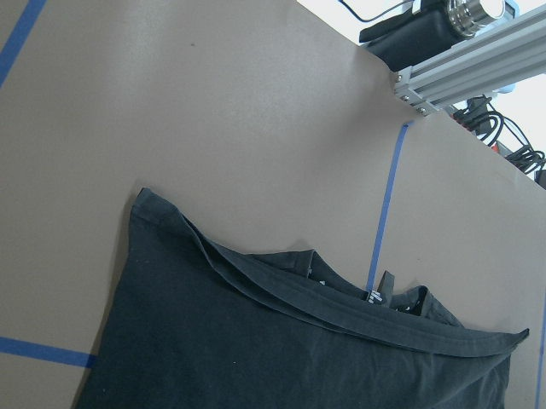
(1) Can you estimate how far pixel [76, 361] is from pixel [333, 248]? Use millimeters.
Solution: 263 mm
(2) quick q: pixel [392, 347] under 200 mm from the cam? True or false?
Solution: False
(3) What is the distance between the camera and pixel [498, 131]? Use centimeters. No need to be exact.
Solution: 63 cm
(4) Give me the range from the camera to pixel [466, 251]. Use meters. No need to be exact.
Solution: 0.55 m
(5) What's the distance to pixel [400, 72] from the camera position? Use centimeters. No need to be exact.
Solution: 50 cm
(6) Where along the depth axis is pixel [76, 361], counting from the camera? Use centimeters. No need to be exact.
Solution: 30 cm
